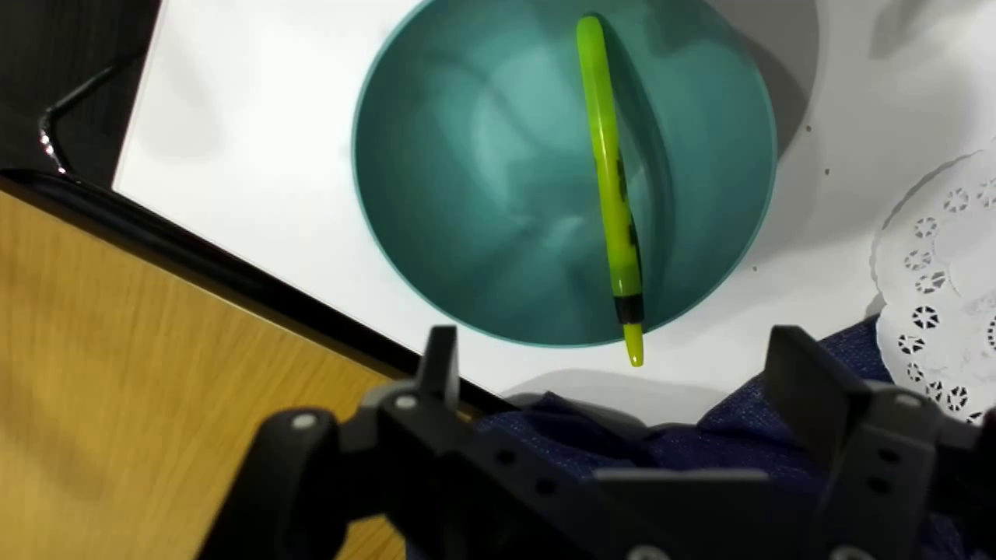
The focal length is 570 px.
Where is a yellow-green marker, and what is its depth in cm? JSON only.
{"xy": [608, 155], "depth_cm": 24.7}
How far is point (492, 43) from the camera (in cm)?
25.6
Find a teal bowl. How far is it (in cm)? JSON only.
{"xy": [482, 233], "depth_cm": 30.2}
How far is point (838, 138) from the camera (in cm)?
27.8
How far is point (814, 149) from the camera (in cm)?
28.1
